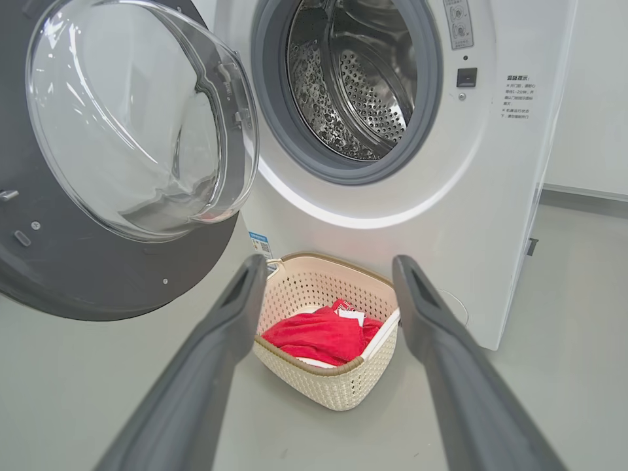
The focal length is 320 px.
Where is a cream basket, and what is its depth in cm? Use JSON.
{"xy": [313, 279], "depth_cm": 69.3}
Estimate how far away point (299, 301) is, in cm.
71.7
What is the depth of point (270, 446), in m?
0.509
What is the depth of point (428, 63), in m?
0.389
